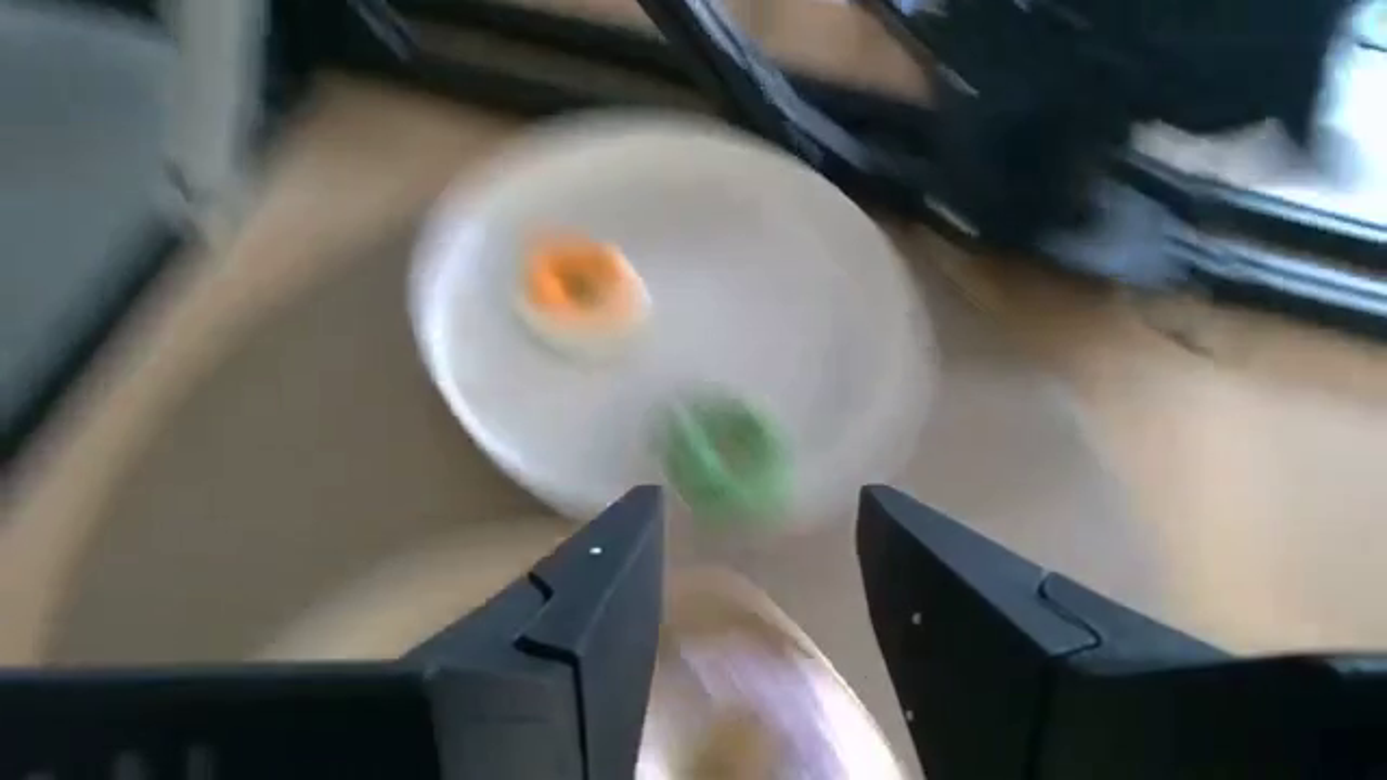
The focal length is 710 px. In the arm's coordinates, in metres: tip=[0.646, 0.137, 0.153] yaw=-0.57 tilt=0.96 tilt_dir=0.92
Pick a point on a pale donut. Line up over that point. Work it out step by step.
Pale donut: at (727, 694)
Where the gripper would land: (700, 669)
Offset right in the image: about 0.006 m
Offset up in the image: about -0.008 m
Image right, in the arm's axes = (cos(yaw), sin(yaw)) = (cos(-0.57), sin(-0.57)) = (0.842, -0.540)
Image up, in the arm's axes = (-sin(yaw), cos(yaw)) = (0.540, 0.842)
Move = offset right * image right + offset up * image up = 0.006 * (0.842, -0.540) + (-0.008) * (0.540, 0.842) = (0.001, -0.010) m
New position = tip + move = (0.646, 0.137) + (0.001, -0.010) = (0.647, 0.127) m
Length of the move = sqrt(0.001^2 + (-0.010)^2) = 0.010 m
Already lined up (within 0.02 m)? 0.010 < 0.02, so yes
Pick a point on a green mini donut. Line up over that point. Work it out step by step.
Green mini donut: at (727, 447)
Where the gripper would land: (700, 669)
Offset right in the image: about 0.010 m
Offset up in the image: about 0.079 m
Image right, in the arm's axes = (cos(yaw), sin(yaw)) = (cos(-0.57), sin(-0.57)) = (0.842, -0.540)
Image up, in the arm's axes = (-sin(yaw), cos(yaw)) = (0.540, 0.842)
Move = offset right * image right + offset up * image up = 0.010 * (0.842, -0.540) + 0.079 * (0.540, 0.842) = (0.051, 0.061) m
New position = tip + move = (0.646, 0.137) + (0.051, 0.061) = (0.697, 0.198) m
Length of the move = sqrt(0.051^2 + 0.061^2) = 0.080 m
Already lined up (within 0.02 m)? 0.080 >= 0.02, so no
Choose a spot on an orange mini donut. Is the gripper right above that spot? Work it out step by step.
Orange mini donut: at (581, 287)
Where the gripper would land: (700, 669)
Offset right in the image: about -0.048 m
Offset up in the image: about 0.146 m
Image right, in the arm's axes = (cos(yaw), sin(yaw)) = (cos(-0.57), sin(-0.57)) = (0.842, -0.540)
Image up, in the arm's axes = (-sin(yaw), cos(yaw)) = (0.540, 0.842)
Move = offset right * image right + offset up * image up = -0.048 * (0.842, -0.540) + 0.146 * (0.540, 0.842) = (0.038, 0.149) m
New position = tip + move = (0.646, 0.137) + (0.038, 0.149) = (0.684, 0.286) m
Length of the move = sqrt(0.038^2 + 0.149^2) = 0.154 m
Lined up (within 0.02 m)? 0.154 >= 0.02, so no
